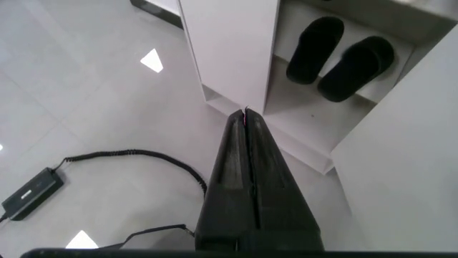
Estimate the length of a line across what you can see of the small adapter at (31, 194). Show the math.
Physical span ≈ 9.9 cm
Edge pixels: (23, 185), (39, 204)
Apparent span = √((39 − 23)² + (204 − 185)²) = 25 px
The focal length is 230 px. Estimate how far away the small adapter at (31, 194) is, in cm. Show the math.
Distance from the camera = focal length × physical span / apparent span = 230 × 9.9 / 25 = 91.1 cm
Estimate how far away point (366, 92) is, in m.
0.582
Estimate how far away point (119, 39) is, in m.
1.244
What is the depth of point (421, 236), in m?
0.442
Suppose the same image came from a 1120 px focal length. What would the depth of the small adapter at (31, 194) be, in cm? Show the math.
Distance from the camera = focal length × physical span / apparent span = 1120 × 9.9 / 25 = 443.5 cm
